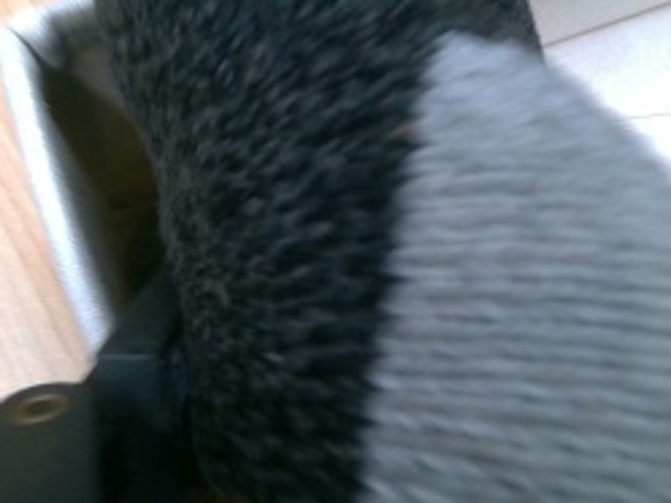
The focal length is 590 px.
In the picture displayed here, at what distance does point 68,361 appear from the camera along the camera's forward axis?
0.597 feet

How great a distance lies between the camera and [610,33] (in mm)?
251

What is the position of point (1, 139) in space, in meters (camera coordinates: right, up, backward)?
(-0.109, 0.037, -0.190)

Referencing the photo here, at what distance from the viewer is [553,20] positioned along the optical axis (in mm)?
247

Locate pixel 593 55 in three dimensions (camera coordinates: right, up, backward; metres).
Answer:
(0.110, 0.083, -0.247)

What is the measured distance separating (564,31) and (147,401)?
23.7cm

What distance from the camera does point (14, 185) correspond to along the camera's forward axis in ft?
0.62

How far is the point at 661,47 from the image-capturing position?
0.26m

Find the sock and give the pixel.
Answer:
[469,258]

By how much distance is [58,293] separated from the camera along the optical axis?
18.5 cm

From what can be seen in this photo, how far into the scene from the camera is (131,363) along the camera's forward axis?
0.248ft

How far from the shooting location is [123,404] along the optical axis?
0.251 feet
